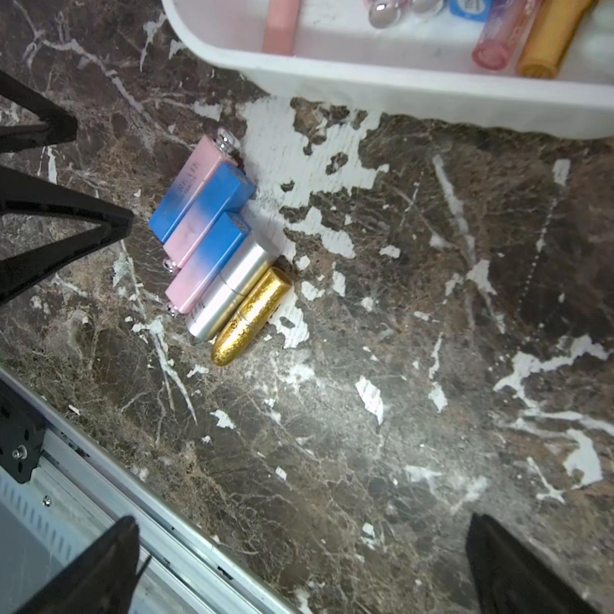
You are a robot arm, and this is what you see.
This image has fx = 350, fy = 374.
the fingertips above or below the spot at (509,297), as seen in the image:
Below.
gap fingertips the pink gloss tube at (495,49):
7.7 inches.
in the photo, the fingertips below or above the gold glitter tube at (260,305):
Below.
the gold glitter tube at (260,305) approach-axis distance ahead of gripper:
5.0 inches.
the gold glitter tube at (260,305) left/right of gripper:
Left.
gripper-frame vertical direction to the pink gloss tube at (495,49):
Up.
